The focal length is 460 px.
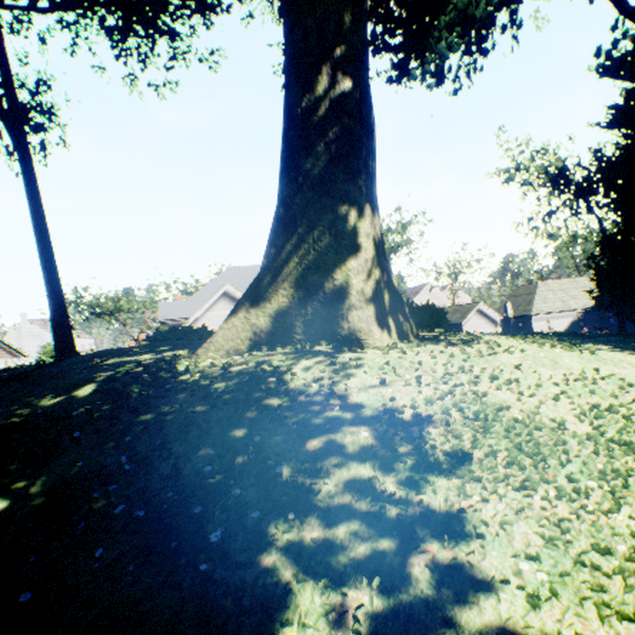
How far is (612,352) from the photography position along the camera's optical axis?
889 cm

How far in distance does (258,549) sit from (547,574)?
253 cm

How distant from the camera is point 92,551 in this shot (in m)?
4.75

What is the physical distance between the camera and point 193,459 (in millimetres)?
5768

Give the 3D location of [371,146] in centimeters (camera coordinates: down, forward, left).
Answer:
(-336, 933, -110)

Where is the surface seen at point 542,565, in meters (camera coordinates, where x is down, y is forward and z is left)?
(2.06, 3.47, -1.87)

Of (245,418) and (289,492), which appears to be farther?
(245,418)

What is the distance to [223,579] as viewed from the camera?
3976 mm

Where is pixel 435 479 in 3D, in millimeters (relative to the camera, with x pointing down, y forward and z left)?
(1742, 4659, -1263)

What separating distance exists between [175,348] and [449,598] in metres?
8.60

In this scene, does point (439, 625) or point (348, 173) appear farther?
point (348, 173)

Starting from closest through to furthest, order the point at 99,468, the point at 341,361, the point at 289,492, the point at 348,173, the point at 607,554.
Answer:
the point at 607,554
the point at 289,492
the point at 99,468
the point at 341,361
the point at 348,173

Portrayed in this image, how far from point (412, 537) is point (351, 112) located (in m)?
7.63

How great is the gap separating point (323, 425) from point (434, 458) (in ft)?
4.99

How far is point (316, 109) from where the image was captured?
877 cm

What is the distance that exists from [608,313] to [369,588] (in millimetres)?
65335

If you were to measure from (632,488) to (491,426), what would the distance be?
1.60 metres

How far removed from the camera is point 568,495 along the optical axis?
396cm

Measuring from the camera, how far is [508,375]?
692 cm

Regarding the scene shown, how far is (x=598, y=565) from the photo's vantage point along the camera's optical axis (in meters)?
3.27

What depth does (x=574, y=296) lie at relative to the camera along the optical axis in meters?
60.2

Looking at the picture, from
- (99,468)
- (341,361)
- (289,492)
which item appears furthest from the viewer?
(341,361)

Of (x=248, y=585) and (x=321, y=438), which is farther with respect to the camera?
(x=321, y=438)
